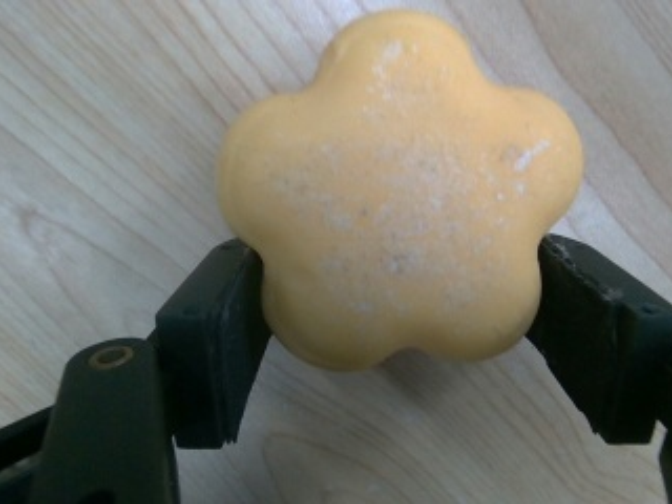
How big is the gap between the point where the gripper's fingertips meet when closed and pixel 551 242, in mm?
37

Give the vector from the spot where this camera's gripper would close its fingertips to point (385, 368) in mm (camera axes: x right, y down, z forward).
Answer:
(-6, 22, 0)

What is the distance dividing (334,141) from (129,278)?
0.066m

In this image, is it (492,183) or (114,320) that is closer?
(492,183)

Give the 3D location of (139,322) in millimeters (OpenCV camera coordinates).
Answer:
(-46, 16, 111)

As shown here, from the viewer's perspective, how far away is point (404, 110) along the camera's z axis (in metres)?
0.068

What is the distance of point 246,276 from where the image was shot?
0.249ft

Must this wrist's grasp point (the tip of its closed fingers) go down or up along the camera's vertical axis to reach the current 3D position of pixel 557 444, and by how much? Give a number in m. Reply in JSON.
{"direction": "down", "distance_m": 0.044}

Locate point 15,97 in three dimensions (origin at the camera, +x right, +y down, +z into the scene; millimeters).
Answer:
(-69, -33, 104)

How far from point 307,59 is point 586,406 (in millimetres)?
88

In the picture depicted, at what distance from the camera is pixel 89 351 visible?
0.067m

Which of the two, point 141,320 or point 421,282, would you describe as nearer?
point 421,282

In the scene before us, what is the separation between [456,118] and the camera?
0.068 metres

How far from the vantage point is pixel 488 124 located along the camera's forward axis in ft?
0.226

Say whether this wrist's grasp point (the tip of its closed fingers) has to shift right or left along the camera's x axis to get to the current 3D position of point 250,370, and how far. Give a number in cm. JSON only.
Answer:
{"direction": "left", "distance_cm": 3.2}

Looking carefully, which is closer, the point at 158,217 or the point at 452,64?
the point at 452,64

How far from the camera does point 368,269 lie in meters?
0.070

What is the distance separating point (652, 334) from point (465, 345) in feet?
0.088

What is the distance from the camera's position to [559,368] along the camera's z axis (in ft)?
0.262

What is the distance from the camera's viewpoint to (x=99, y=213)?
0.107 metres

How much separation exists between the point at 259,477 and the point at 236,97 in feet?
0.301

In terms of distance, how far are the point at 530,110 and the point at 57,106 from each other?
9.8cm

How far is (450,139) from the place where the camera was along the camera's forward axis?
6.8cm

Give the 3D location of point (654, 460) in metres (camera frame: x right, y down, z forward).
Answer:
(0.085, 0.056, 0.114)

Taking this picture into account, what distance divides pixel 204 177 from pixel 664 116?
0.108m
